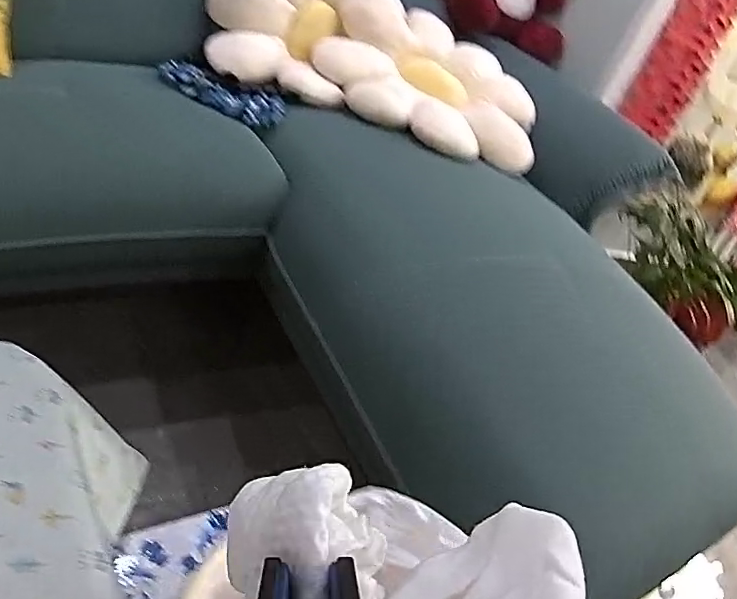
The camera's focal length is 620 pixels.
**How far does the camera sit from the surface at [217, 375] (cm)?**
112.3cm.

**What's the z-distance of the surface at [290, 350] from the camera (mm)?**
1246mm.

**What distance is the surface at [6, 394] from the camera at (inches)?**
16.4in.

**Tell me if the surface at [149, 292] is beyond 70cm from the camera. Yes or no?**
Yes.

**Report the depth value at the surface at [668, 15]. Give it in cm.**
151.1cm.

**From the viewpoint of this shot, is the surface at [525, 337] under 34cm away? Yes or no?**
No.

